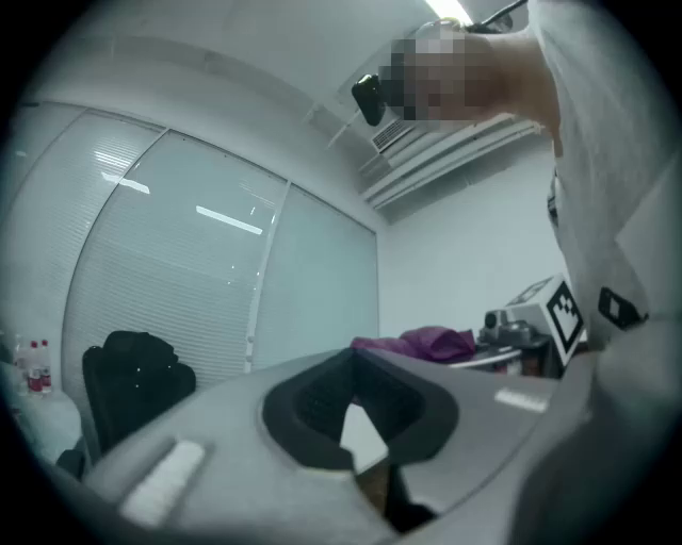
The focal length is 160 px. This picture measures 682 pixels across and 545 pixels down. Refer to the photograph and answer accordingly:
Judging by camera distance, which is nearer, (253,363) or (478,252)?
(253,363)

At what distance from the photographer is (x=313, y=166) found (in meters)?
1.459

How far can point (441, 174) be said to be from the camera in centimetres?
139.0

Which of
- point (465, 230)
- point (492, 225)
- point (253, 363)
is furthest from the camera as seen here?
point (465, 230)

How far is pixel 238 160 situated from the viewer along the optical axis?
96.3 centimetres

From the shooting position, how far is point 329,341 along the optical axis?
1.134 metres

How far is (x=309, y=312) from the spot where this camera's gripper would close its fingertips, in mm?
1044

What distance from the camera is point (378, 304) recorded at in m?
1.591

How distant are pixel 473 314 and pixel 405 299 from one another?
0.635 metres

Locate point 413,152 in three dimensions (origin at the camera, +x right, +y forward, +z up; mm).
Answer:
(698, 1341, 1207)

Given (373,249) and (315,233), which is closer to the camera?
(315,233)

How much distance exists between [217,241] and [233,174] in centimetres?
54.6

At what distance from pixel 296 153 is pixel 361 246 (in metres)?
1.153

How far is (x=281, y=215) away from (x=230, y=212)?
367 mm

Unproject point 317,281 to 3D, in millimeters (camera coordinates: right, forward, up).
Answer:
(-211, 1197, -77)

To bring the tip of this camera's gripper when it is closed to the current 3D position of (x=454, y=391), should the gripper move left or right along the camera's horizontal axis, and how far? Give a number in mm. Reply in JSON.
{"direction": "right", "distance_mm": 36}

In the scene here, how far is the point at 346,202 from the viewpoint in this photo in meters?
1.647

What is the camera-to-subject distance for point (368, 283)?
156.5 cm

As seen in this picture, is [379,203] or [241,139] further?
[379,203]

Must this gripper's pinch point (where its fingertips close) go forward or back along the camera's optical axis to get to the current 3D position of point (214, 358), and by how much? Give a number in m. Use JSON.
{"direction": "forward", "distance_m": 0.544}

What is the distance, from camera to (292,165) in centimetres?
128.5

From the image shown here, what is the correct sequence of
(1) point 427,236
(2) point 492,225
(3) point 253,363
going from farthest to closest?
(1) point 427,236, (2) point 492,225, (3) point 253,363

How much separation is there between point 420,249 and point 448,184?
0.934 meters

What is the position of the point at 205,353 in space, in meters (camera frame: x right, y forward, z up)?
(-0.731, 0.629, -0.434)

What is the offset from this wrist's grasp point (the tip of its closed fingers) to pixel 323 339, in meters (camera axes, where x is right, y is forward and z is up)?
(-0.164, 0.995, -0.437)

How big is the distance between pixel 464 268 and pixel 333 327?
1.224 m

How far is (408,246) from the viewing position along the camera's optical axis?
174.8 centimetres
